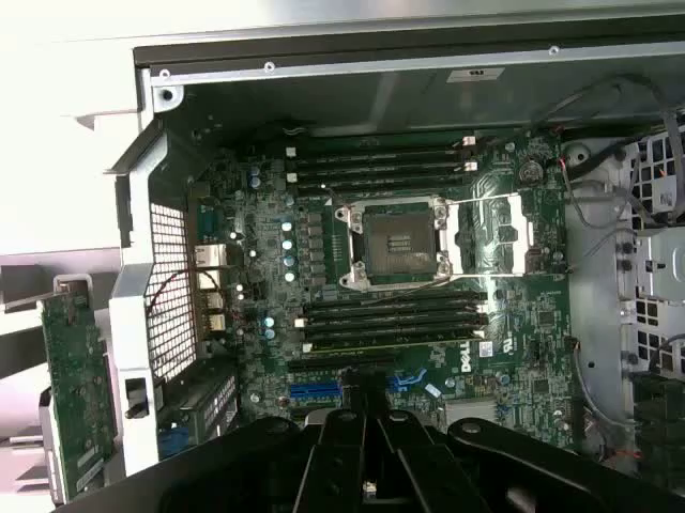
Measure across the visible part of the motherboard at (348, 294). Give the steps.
Actual span ~ 30.2 cm
Endpoints: (202, 299), (568, 287)
Span in the image = sqrt((568 - 202)**2 + (299 - 287)**2) = 366 px
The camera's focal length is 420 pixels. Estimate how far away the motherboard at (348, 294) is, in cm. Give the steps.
Distance from the camera = focal length * actual span / span in the image = 420 * 30.2 / 366 = 34.7 cm
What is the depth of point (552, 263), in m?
0.352
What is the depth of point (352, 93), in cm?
25.2
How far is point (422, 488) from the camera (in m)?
0.074
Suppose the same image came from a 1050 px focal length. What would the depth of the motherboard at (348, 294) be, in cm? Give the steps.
Distance from the camera = focal length * actual span / span in the image = 1050 * 30.2 / 366 = 86.6 cm
